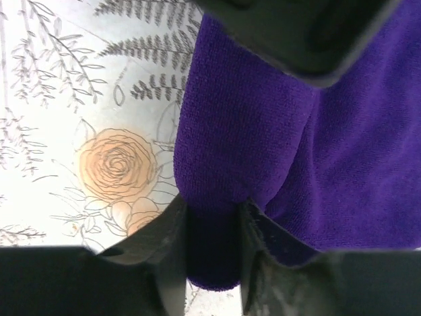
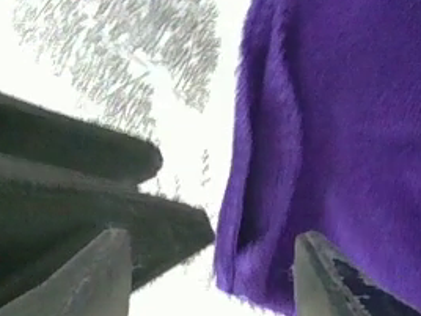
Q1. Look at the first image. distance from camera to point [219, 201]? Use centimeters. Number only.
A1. 12.8

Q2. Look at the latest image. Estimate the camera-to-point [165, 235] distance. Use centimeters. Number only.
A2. 18.2

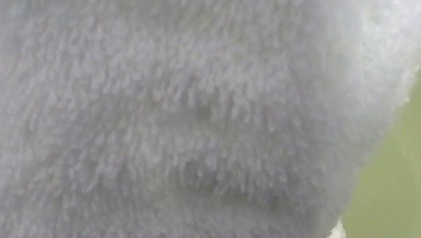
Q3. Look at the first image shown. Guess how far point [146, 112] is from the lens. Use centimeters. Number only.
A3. 14.7

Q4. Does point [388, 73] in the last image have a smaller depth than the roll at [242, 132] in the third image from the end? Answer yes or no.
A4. Yes

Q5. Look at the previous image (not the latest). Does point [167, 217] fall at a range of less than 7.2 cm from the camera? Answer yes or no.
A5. No

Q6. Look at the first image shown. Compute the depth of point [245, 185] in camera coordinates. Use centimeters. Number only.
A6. 13.1

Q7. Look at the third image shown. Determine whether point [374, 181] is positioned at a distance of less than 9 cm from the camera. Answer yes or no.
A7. No

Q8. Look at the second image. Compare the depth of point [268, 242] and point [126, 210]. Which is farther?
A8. point [268, 242]

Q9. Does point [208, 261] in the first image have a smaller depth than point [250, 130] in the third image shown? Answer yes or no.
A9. No

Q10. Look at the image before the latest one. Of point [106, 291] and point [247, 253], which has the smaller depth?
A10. point [106, 291]

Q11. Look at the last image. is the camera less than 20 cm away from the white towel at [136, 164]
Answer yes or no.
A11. Yes

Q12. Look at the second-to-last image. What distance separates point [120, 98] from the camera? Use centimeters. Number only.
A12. 27.7

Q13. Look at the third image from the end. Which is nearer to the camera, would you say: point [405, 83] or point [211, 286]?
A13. point [211, 286]

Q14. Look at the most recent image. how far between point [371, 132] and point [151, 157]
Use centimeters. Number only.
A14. 4.0

